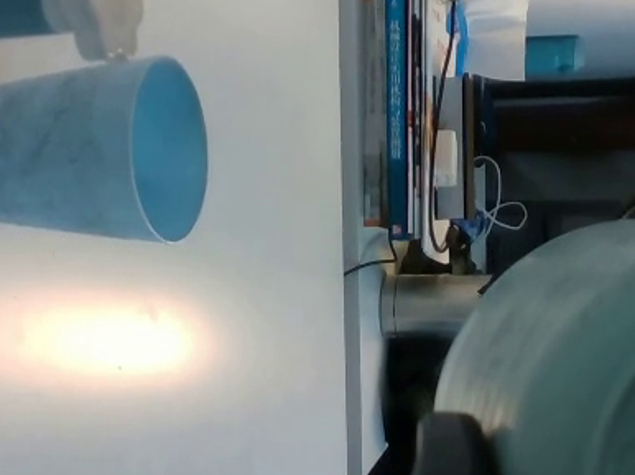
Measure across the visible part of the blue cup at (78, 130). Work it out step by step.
Physical span ~ 6.7 cm
Edges: (78, 71), (78, 230)
Span in the image = 230 - 71 = 159 px
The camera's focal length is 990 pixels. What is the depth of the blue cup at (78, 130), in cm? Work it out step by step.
Depth = focal length * physical span / span in the image = 990 * 6.7 / 159 = 41.7 cm
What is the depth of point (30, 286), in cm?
48.3
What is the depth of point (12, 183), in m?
0.420
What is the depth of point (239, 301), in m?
0.755
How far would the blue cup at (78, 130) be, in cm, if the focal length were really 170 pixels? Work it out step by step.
Depth = focal length * physical span / span in the image = 170 * 6.7 / 159 = 7.2 cm
